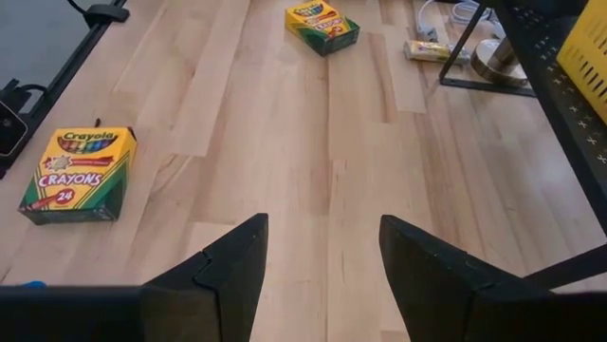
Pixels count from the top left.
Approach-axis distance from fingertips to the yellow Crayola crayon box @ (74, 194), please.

15.6 cm

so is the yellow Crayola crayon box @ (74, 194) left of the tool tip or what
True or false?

True

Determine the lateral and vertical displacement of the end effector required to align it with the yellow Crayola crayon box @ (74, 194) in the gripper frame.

21.7 cm to the left, 6.0 cm down

